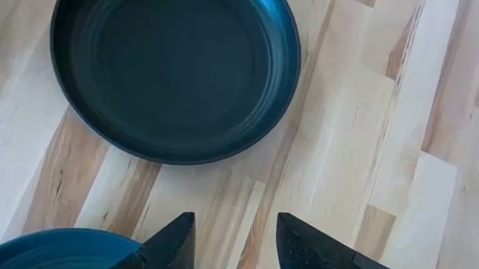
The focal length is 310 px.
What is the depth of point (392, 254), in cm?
27.8
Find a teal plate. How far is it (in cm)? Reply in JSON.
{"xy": [55, 257], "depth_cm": 21.9}
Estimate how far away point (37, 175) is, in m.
0.240
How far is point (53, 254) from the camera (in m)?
0.217
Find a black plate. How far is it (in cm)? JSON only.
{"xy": [176, 66], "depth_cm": 26.4}
